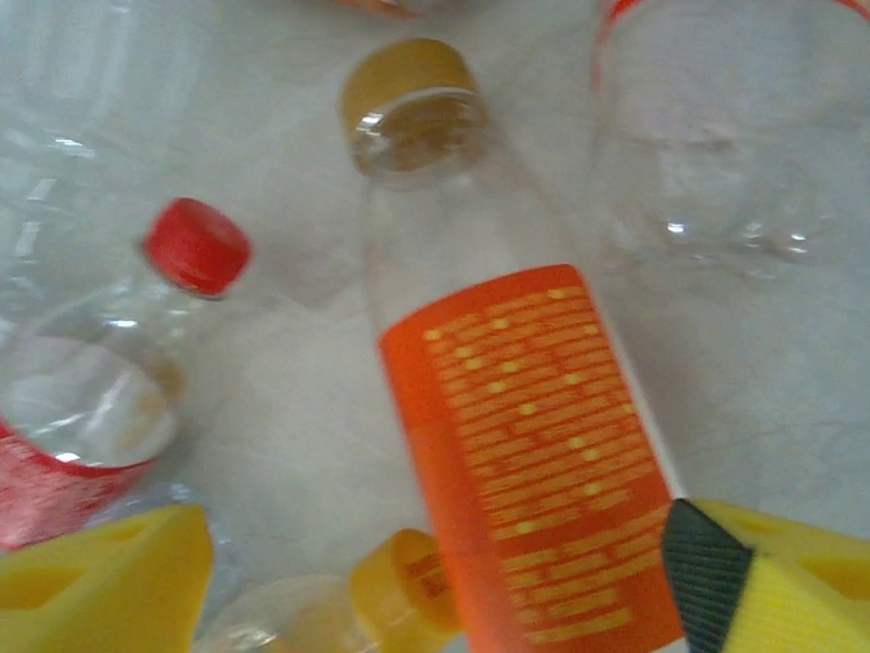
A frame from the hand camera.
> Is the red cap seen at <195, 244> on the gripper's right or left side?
Left.
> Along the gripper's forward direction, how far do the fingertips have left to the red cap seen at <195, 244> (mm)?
90 millimetres.
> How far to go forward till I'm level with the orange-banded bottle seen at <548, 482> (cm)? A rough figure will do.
1 centimetre.
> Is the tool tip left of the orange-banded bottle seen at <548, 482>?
Yes.
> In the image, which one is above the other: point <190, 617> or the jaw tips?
In the image, the jaw tips are above point <190, 617>.
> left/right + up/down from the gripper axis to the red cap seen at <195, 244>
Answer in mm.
Move 74 millimetres to the left and 24 millimetres up.
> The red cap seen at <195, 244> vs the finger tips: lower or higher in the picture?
In the picture, the red cap seen at <195, 244> appears higher than the finger tips.
